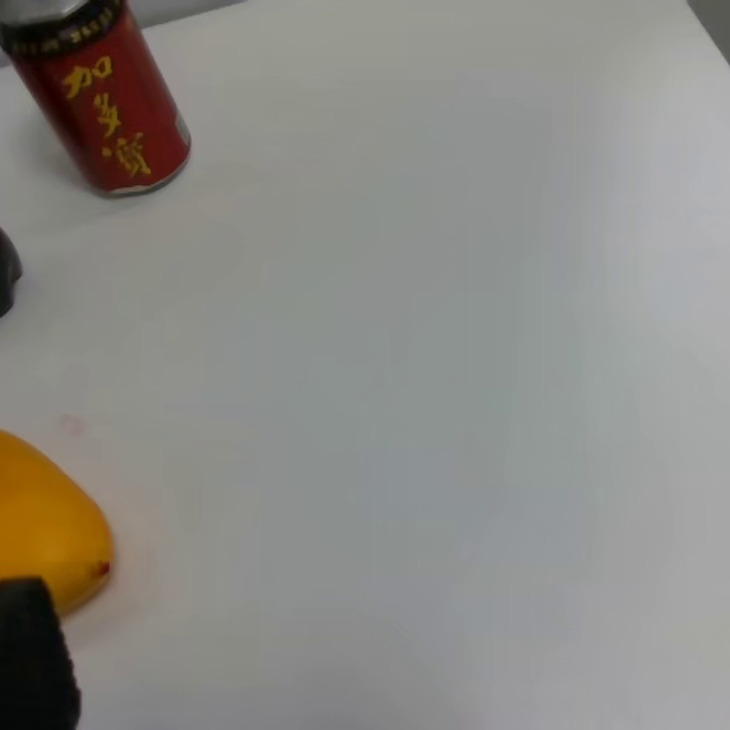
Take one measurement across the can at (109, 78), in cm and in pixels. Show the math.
Actual size ≈ 6.1 cm
Edges: (41, 110), (153, 58)
Apparent size = √((153 − 41)² + (110 − 58)²) = 123 px
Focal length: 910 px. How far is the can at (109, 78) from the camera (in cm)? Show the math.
Depth = focal length × actual size / apparent size = 910 × 6.1 / 123 = 45.1 cm
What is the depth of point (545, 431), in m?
0.38
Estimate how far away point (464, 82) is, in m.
0.53
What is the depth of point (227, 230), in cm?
47.6
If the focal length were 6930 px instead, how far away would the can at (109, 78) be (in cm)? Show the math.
Depth = focal length × actual size / apparent size = 6930 × 6.1 / 123 = 343.7 cm
